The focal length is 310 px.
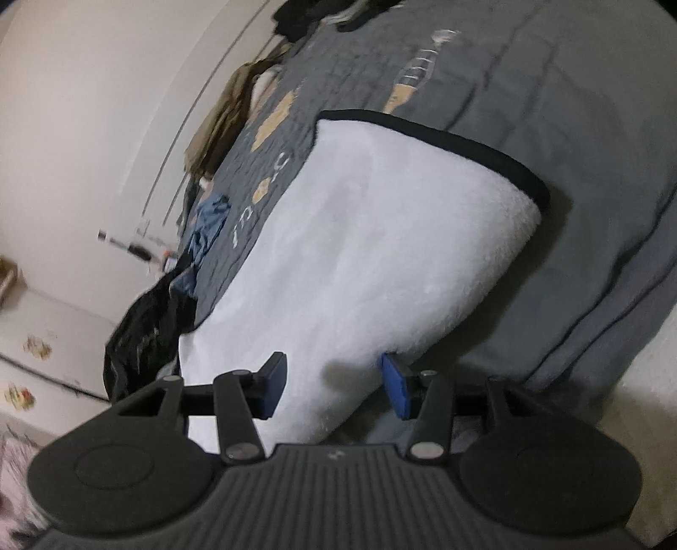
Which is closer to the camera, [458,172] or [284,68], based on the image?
[458,172]

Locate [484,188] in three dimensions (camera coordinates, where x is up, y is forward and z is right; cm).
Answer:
(4.6, 13.3, 7.1)

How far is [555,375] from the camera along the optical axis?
0.114 metres

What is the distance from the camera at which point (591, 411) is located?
95 mm

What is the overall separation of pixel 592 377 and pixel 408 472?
113mm

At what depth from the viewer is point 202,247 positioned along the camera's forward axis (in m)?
0.829

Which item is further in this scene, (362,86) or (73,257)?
(73,257)

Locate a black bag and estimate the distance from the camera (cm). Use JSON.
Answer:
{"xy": [143, 334], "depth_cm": 64.5}

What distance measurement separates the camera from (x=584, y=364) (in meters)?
0.106

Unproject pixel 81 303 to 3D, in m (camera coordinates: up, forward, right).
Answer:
(-0.166, 2.012, -2.134)

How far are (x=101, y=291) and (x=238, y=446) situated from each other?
270.3cm

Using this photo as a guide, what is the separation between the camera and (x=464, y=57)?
21.8 centimetres

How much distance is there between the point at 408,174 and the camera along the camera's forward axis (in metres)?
0.188

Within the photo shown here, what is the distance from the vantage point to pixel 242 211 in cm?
64.0

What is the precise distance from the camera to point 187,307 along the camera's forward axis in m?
0.673

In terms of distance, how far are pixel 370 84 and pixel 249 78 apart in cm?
128.2

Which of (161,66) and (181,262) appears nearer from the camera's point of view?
(181,262)

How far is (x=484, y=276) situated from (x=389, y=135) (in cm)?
13.8
